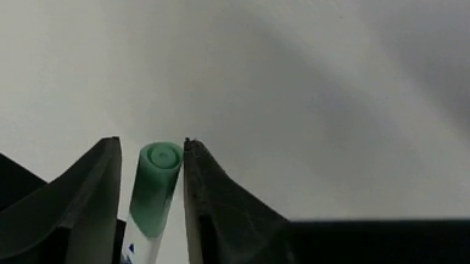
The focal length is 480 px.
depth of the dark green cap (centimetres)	13.0
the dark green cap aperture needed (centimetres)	1.1
